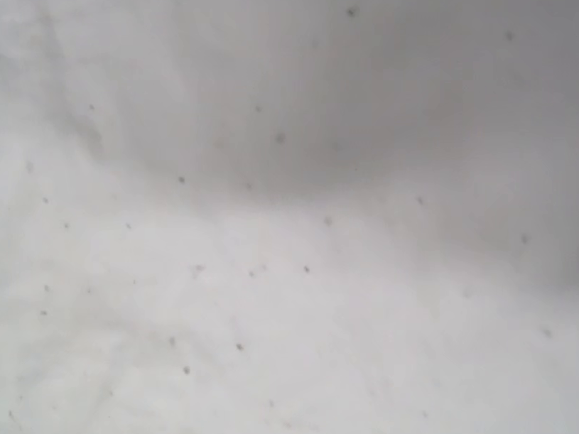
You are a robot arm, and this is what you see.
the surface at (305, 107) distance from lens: 6.0 inches
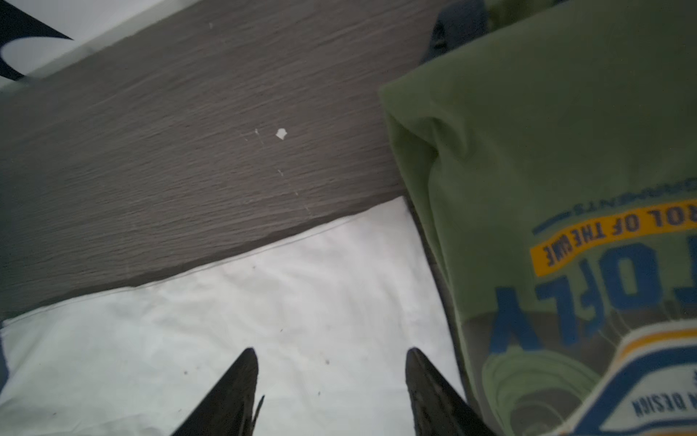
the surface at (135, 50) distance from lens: 8.5 inches
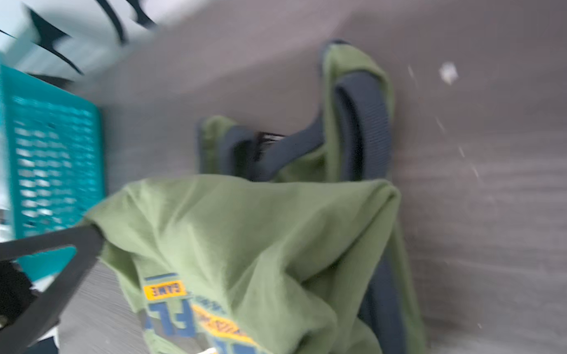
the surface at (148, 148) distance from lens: 14.4 inches
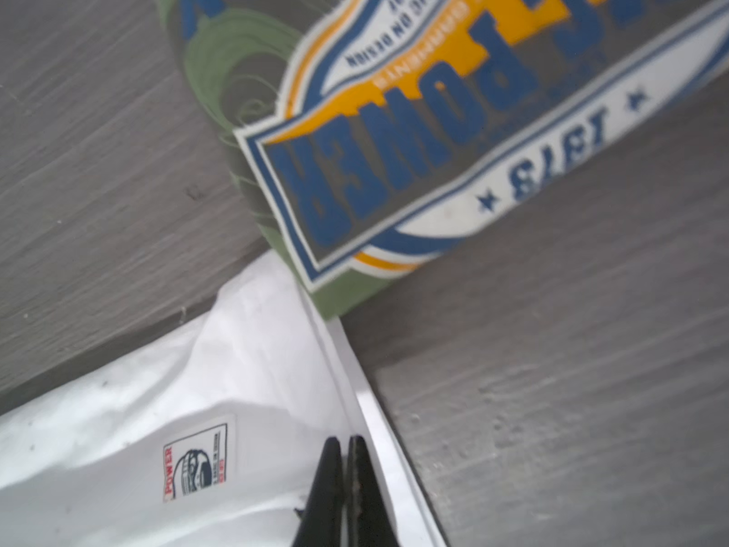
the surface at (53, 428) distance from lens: 6.8 inches
